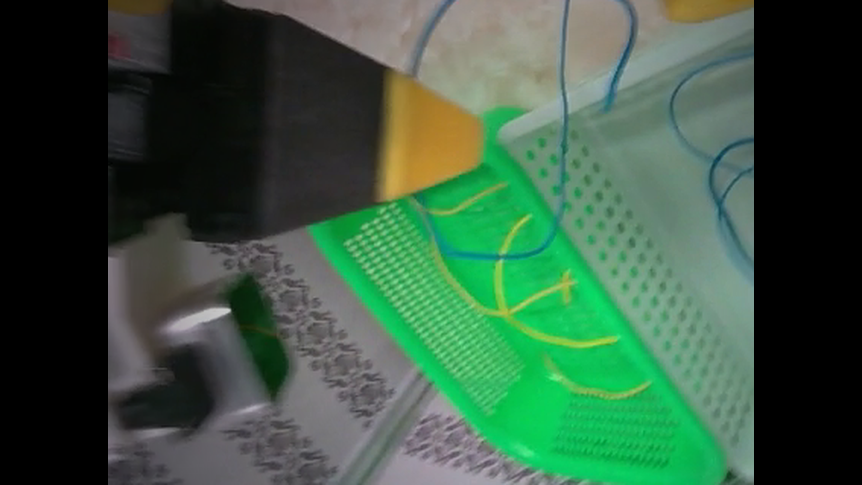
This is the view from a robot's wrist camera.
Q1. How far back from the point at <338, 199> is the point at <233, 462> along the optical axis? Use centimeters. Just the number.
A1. 56.0

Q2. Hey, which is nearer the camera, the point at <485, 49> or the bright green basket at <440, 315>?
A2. point at <485, 49>

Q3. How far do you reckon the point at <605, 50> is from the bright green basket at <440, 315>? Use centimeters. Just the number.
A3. 32.3

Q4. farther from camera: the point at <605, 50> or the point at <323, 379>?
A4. point at <323, 379>

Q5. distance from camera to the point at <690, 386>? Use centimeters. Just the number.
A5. 44.2

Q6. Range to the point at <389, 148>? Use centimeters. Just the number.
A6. 15.6

